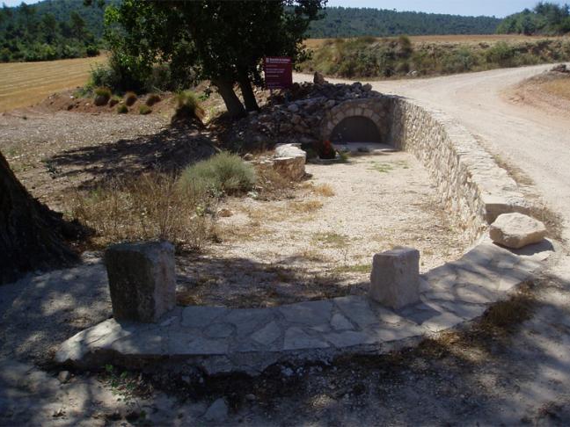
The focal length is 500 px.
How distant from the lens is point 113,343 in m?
3.32

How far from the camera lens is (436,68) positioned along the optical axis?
26609 millimetres

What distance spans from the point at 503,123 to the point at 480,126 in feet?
3.29

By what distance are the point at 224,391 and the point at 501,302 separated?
2.19 meters

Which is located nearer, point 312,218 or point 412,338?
point 412,338

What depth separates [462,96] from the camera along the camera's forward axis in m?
18.0

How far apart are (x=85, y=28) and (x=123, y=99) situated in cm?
5502

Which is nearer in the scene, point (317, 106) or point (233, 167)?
point (233, 167)

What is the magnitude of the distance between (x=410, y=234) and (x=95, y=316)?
4494 millimetres

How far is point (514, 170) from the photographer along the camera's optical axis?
8.12m

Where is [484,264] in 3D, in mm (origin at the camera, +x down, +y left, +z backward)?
(455, -1762, -4461)

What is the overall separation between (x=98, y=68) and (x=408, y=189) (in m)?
22.7

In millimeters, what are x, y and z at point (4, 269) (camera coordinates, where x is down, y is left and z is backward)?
(484, 2426, -4367)

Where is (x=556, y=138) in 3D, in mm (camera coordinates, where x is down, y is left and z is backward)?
(-1646, -5939, -11039)

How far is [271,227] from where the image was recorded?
24.1 ft

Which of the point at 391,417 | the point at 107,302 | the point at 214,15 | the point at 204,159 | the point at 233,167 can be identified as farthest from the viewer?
the point at 214,15

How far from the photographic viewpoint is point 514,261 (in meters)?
4.56

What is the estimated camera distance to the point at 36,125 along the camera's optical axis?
20172mm

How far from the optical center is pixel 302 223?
771 cm

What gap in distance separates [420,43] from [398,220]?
27594 mm

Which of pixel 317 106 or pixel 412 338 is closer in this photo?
pixel 412 338

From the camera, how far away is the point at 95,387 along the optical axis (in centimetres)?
316

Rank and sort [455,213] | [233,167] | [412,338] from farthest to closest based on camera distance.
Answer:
[233,167] > [455,213] > [412,338]
